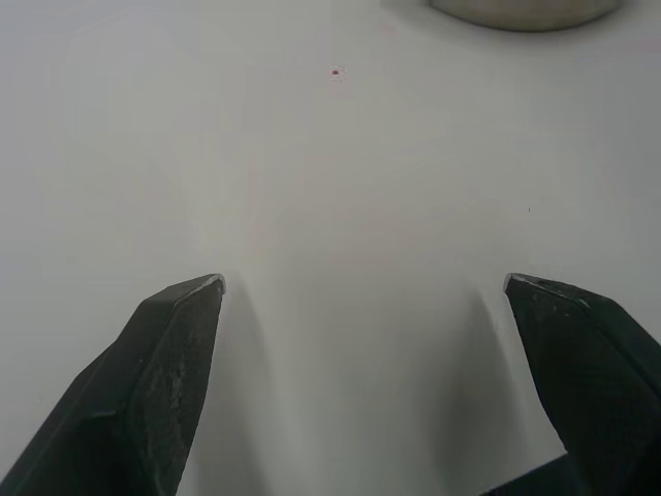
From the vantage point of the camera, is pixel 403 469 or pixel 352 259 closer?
pixel 403 469

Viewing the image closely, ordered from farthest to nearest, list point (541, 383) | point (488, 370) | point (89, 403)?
point (488, 370) → point (541, 383) → point (89, 403)

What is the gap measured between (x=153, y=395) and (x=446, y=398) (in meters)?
0.07

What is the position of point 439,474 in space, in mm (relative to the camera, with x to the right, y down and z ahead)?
(26, 54, 97)

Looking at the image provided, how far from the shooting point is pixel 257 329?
0.11 m

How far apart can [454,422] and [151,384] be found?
0.245 ft

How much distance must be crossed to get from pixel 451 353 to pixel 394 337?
16 millimetres

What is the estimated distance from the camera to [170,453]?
0.07 metres

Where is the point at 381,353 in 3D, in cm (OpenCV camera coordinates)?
(1.3, 2.8, 10.9)

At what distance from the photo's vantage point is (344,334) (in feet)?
0.36

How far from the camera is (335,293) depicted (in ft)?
0.38

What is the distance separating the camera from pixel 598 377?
0.216 ft

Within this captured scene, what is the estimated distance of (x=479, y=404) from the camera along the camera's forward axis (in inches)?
4.05

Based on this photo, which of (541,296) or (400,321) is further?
(400,321)

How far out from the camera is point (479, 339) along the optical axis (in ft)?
0.36

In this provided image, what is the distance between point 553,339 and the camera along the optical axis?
0.08m

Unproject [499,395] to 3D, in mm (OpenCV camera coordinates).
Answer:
(43, 37, 104)

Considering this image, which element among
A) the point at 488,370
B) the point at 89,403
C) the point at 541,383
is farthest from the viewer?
the point at 488,370

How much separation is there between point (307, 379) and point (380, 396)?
0.064 ft

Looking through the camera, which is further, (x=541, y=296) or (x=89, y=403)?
(x=541, y=296)

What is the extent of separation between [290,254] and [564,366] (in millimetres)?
75

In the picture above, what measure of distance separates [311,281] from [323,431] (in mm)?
40

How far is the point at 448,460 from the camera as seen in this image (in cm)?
9.8
